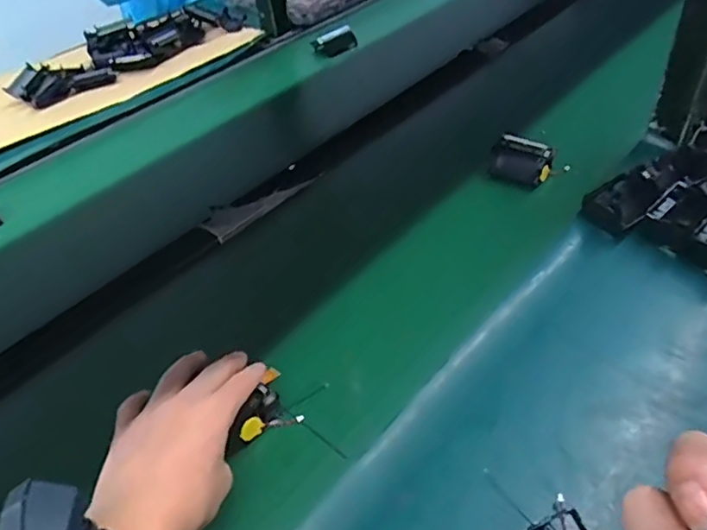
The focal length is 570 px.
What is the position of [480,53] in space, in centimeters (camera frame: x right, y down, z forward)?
(20.8, -34.6, 93.7)

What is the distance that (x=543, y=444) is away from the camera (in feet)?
1.43

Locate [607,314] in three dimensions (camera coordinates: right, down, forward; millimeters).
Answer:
(229, 45, 515)

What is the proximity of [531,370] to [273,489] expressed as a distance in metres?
0.23

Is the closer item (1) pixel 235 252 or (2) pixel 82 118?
(1) pixel 235 252

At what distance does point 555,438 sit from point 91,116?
811 millimetres

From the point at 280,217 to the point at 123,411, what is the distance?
361 mm

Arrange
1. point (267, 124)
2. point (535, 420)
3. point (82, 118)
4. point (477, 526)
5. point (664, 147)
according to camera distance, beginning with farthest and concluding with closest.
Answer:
1. point (267, 124)
2. point (82, 118)
3. point (664, 147)
4. point (535, 420)
5. point (477, 526)

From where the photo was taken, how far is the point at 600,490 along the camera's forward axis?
409 millimetres

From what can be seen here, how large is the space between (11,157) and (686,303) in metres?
0.87

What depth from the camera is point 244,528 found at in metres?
0.40

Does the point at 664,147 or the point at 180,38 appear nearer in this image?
the point at 664,147

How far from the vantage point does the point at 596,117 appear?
96.5 cm

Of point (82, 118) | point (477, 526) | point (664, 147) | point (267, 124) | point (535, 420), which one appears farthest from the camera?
point (267, 124)

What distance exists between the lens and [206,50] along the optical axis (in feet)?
3.39

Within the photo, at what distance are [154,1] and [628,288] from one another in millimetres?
1279

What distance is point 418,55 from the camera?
179.1 cm

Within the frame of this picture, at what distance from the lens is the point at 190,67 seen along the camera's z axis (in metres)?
1.00

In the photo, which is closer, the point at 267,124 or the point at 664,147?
the point at 664,147

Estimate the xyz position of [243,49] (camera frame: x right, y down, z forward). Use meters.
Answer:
(-0.194, -0.383, 1.022)

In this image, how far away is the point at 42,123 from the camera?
2.923 ft

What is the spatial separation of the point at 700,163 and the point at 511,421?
0.39 meters

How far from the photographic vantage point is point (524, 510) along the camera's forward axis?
39.0cm
